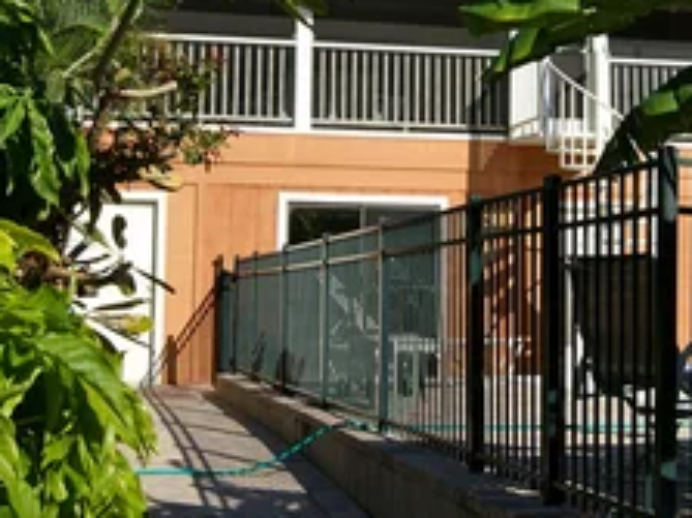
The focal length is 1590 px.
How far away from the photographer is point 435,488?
8502mm

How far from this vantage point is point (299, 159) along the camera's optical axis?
2120 cm

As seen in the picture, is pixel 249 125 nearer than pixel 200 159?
No

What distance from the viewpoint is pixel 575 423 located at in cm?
732

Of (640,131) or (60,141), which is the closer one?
(60,141)

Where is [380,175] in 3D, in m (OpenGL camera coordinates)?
(0.46, 1.13, -21.30)

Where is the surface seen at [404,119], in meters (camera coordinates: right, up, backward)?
(0.81, 1.91, -21.57)

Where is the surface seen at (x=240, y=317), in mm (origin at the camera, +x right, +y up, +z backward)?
(-1254, -696, -19239)

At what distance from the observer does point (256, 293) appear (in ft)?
58.9

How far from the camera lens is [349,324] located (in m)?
12.6

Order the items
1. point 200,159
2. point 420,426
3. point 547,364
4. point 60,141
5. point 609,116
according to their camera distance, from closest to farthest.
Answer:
point 60,141, point 547,364, point 420,426, point 200,159, point 609,116

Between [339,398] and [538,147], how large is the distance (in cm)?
936

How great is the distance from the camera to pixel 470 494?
25.7ft

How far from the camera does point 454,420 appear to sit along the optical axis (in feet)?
30.4

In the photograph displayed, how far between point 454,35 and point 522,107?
8.55ft

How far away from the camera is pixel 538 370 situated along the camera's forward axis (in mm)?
7959

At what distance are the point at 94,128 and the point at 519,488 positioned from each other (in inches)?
108

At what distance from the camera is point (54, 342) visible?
2.68 metres

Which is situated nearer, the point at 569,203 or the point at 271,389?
the point at 569,203

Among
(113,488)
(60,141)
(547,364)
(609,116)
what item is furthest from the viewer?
(609,116)

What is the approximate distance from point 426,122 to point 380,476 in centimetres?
1196

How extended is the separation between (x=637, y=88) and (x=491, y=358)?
13.4 m

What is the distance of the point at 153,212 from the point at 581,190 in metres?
14.5
